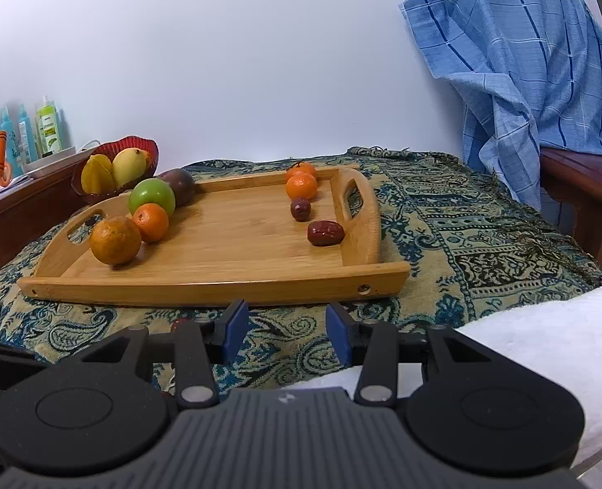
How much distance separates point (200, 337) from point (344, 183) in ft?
0.96

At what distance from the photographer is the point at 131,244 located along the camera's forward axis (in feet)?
0.83

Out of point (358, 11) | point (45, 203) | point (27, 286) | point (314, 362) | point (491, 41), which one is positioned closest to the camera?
point (314, 362)

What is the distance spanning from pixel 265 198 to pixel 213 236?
0.10m

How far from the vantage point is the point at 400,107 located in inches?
26.89

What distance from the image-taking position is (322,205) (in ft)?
1.12

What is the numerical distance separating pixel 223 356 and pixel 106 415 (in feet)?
0.16

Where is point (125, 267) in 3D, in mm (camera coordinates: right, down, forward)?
(-170, 24, 262)

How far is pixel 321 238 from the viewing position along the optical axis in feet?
0.84

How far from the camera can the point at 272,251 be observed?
264 millimetres

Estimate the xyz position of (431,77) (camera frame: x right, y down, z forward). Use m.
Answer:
(0.333, -0.416, 0.639)

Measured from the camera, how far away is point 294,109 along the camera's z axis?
70.2 cm

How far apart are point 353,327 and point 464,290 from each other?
0.474 feet

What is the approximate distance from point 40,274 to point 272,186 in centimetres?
31.7

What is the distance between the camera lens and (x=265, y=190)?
40.2cm

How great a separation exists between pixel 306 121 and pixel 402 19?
0.37m

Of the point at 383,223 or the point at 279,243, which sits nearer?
the point at 279,243

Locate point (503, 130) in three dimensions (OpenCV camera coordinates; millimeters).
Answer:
(376, -203, 446)

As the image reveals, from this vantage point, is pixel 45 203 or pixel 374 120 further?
pixel 374 120

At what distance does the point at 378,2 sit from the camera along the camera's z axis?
55.9 centimetres

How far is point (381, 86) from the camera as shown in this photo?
663 millimetres

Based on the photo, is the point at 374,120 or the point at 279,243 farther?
the point at 374,120

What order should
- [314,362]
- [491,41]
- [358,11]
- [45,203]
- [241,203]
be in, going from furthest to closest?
[358,11]
[45,203]
[491,41]
[241,203]
[314,362]
